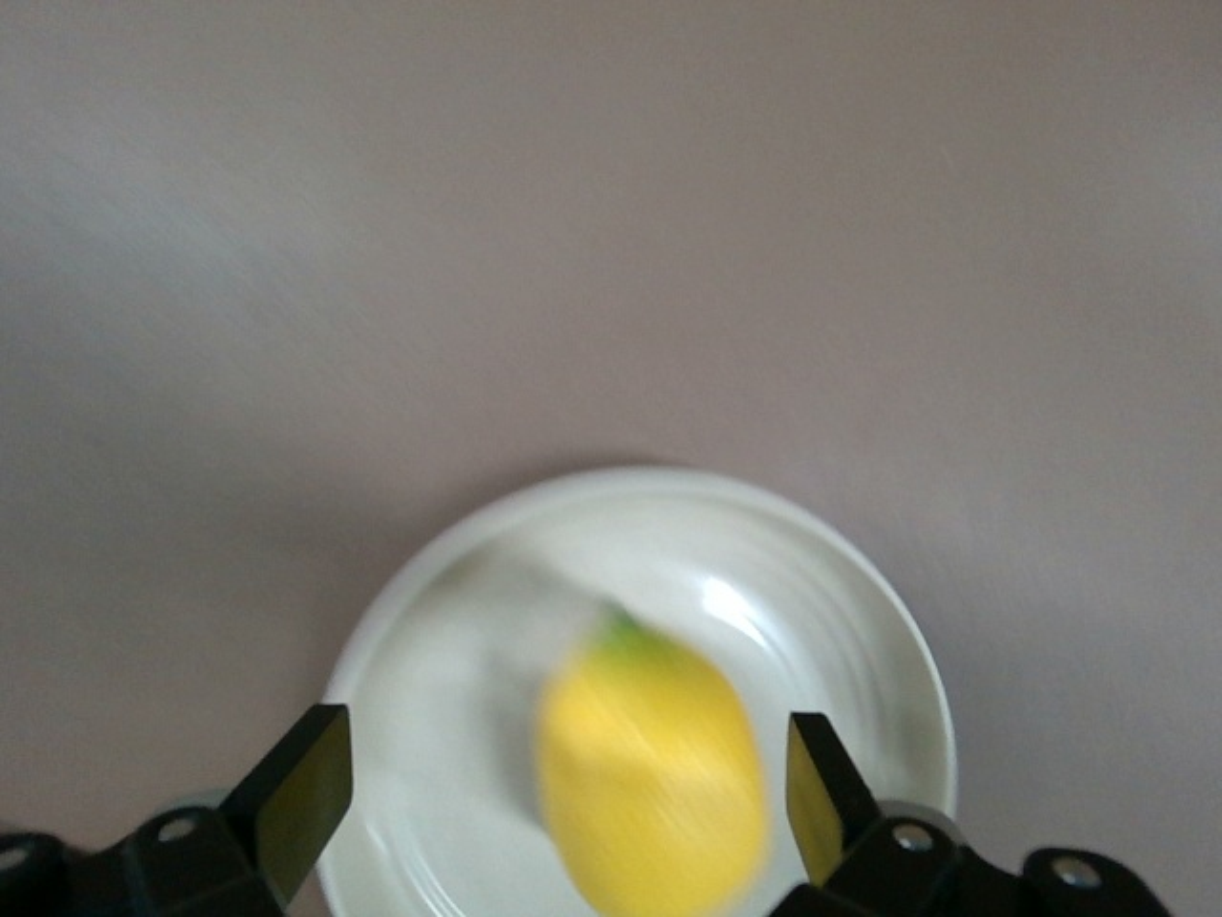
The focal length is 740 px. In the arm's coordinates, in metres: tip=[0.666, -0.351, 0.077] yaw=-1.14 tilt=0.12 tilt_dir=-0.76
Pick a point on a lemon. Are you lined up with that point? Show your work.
Lemon: at (652, 774)
Where the gripper would land: (566, 711)
Offset right in the image ≈ 0.020 m
Offset up in the image ≈ -0.012 m
Image right, in the arm's axes = (cos(yaw), sin(yaw)) = (cos(-1.14), sin(-1.14)) = (0.418, -0.909)
Image up, in the arm's axes = (-sin(yaw), cos(yaw)) = (0.909, 0.418)
Move = offset right × image right + offset up × image up = 0.020 × (0.418, -0.909) + (-0.012) × (0.909, 0.418) = (-0.003, -0.023) m
Target = tip + move = (0.666, -0.351) + (-0.003, -0.023) = (0.663, -0.374) m
Distance to move = √((-0.003)² + (-0.023)²) = 0.023 m
Lined up (within 0.02 m)? 0.023 ≥ 0.02, so no
